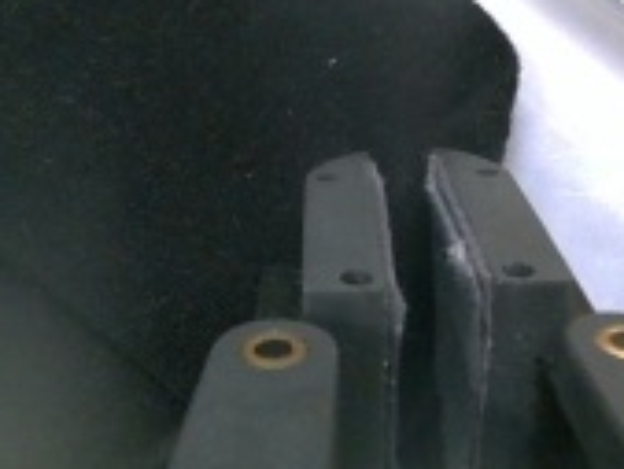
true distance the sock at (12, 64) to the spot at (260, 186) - 5.5 cm.
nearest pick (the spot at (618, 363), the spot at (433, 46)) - The spot at (618, 363).
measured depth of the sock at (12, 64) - 13.8 cm.
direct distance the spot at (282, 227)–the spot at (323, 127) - 1.9 cm.
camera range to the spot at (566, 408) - 7.0 cm.
